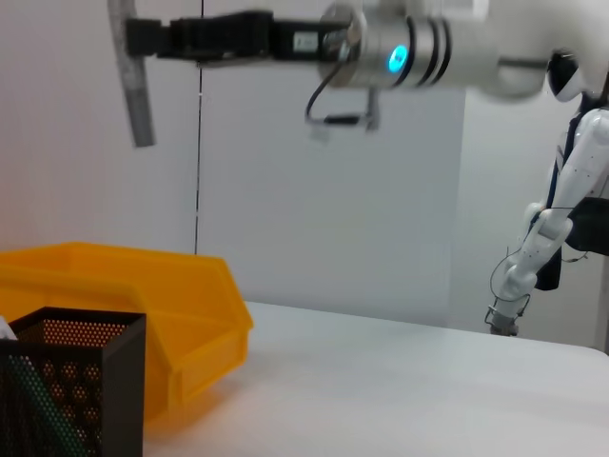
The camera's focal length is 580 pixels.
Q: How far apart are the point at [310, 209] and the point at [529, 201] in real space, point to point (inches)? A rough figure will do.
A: 69
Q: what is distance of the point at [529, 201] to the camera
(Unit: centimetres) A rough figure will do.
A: 236
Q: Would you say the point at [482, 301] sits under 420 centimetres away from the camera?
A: yes
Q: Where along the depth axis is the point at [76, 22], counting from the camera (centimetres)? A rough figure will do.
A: 64
